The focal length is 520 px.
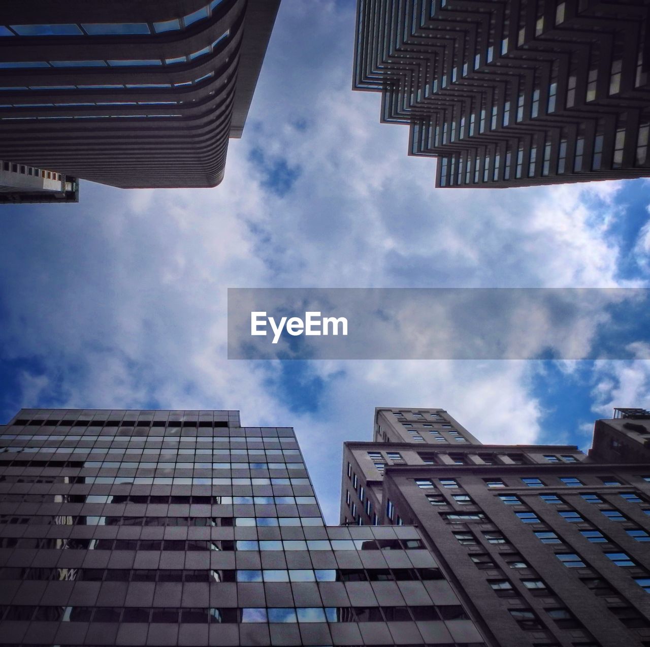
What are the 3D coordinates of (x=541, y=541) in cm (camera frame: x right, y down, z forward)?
(2047, 2062, 4875)

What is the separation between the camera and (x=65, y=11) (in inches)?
1201

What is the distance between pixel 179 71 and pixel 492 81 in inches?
1636

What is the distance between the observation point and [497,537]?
163ft

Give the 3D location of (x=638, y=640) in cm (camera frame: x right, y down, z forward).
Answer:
(2267, 2292, 3728)

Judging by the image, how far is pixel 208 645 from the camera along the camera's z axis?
29203 mm

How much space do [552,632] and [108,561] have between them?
3215cm

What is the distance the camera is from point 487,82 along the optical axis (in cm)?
6412

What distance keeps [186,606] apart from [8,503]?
1924cm

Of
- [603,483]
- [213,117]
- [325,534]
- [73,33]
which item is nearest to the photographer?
[73,33]

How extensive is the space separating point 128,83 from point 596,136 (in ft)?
135

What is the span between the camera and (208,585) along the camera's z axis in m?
33.3

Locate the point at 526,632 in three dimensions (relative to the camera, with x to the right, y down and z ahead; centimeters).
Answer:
(1484, 2271, 3791)

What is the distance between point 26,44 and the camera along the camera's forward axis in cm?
3309

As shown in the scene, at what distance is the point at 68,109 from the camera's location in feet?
147

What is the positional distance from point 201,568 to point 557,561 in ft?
102

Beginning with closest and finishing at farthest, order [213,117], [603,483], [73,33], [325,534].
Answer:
[73,33]
[325,534]
[213,117]
[603,483]

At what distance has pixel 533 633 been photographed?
1497 inches

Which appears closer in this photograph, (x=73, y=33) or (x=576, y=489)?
(x=73, y=33)

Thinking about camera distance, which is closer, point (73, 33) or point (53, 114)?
point (73, 33)

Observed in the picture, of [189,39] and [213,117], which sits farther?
[213,117]

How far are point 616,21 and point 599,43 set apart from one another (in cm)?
380

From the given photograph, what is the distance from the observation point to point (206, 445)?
170 feet
